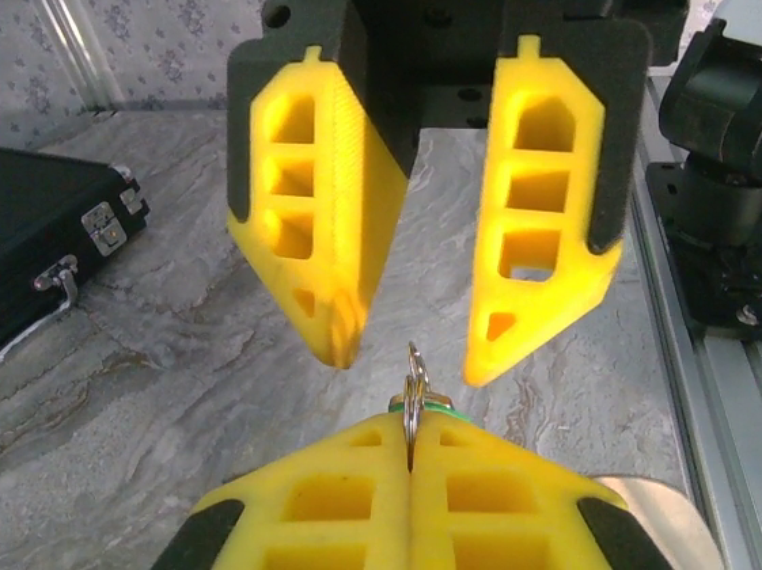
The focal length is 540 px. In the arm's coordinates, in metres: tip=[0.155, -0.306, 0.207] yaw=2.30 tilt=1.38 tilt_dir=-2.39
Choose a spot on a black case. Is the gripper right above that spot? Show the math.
Black case: pixel (44, 220)
Spot straight below the gripper: below the picture
Error right in the picture: about -0.288 m
Error up in the picture: about 0.275 m
Picture right, in the arm's axes = (cos(yaw), sin(yaw)) = (cos(2.30), sin(2.30)) = (-0.666, 0.746)
Picture up, in the arm's axes = (-sin(yaw), cos(yaw)) = (-0.746, -0.666)
Move = error right * picture right + error up * picture up = -0.288 * (-0.666, 0.746) + 0.275 * (-0.746, -0.666) = (-0.013, -0.398) m
New position = tip + move = (0.155, -0.306) + (-0.013, -0.398) = (0.142, -0.704) m
Length of the move = sqrt((-0.013)^2 + (-0.398)^2) = 0.398 m
Lined up (within 0.02 m)? 0.398 >= 0.02, so no
